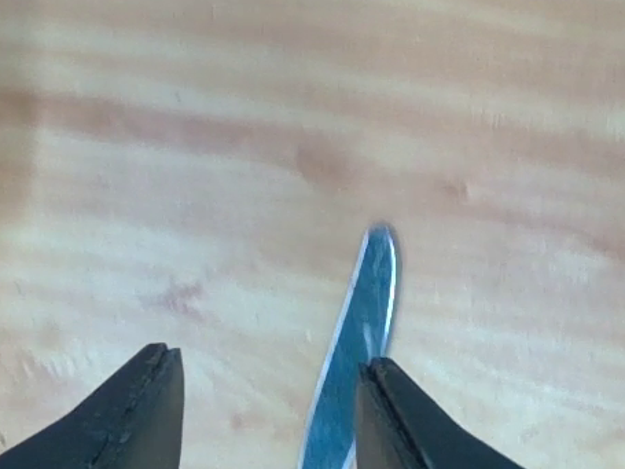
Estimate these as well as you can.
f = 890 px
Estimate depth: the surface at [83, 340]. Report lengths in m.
Close to 0.344 metres.
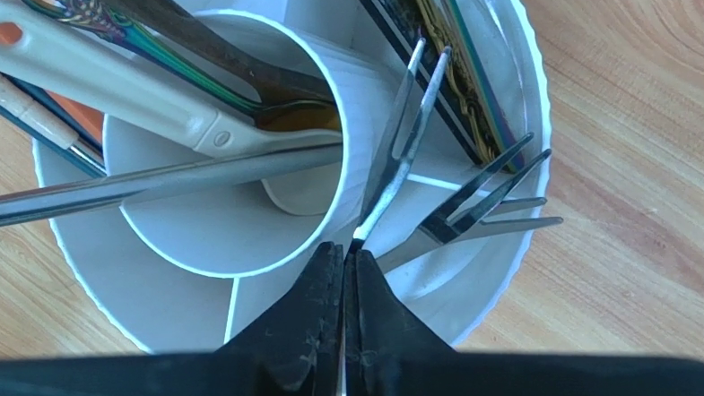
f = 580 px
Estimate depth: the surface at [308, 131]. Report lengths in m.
Close to 0.170 metres.
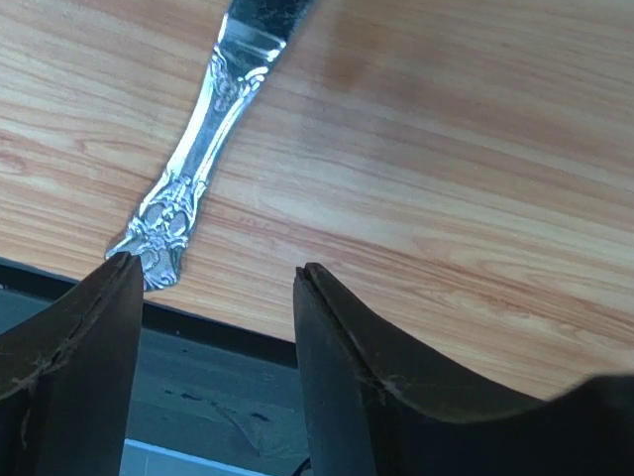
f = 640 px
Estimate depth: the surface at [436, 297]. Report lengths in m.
Close to 0.215 metres.
